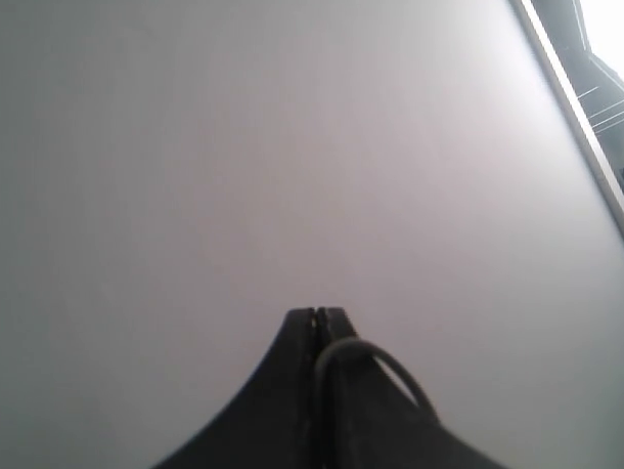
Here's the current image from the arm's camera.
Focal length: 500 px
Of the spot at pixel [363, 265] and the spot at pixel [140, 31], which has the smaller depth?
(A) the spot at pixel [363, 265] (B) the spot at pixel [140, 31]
(B)
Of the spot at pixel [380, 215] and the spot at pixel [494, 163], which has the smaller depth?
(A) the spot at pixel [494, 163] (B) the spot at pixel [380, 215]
(B)
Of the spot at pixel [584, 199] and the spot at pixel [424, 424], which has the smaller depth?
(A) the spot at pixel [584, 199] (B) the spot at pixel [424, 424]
(B)
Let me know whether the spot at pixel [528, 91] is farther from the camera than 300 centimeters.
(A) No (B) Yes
(A)
